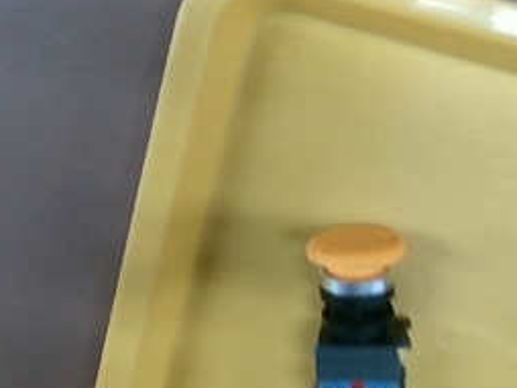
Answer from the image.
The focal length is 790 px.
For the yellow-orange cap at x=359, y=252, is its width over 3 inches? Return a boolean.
False
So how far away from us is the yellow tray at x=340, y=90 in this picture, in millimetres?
314 millimetres
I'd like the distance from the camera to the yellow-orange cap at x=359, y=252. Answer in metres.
0.295 metres
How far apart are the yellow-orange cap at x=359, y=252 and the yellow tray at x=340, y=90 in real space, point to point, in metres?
0.067 metres
